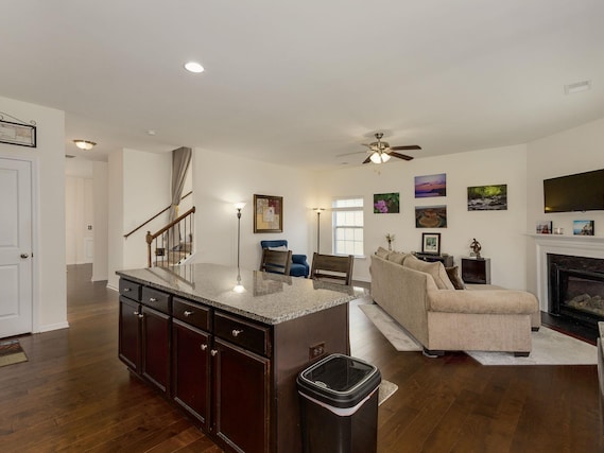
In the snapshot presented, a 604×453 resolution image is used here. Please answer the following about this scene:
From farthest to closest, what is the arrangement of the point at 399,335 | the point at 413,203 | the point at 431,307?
the point at 413,203 → the point at 399,335 → the point at 431,307

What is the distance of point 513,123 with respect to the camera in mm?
4370

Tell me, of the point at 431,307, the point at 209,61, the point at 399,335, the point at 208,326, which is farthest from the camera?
the point at 399,335

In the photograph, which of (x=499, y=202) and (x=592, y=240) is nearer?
(x=592, y=240)

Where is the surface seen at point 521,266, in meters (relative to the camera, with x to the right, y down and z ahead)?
(3.79, 0.70, 5.54)

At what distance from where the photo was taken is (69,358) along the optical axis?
3.07 m

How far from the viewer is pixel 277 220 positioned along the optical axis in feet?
23.5

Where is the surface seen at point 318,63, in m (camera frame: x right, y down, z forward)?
(0.14, -1.41, 2.73)

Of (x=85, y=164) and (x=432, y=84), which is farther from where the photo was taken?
(x=85, y=164)

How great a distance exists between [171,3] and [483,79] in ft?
9.08

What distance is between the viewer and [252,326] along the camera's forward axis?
1615mm

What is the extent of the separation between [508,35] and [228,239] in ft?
16.8

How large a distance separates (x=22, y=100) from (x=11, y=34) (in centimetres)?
160

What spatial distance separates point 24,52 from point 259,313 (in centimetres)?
293

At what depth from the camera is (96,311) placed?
15.2 feet

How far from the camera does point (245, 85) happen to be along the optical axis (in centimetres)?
314

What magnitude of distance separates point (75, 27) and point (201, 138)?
2844 millimetres

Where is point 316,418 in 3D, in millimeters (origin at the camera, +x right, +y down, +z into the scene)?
(71, 930, 1539)

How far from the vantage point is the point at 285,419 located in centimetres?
158

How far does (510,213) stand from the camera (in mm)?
5640

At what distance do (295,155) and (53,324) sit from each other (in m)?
4.59

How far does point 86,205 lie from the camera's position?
9.32m

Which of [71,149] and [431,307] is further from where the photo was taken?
[71,149]
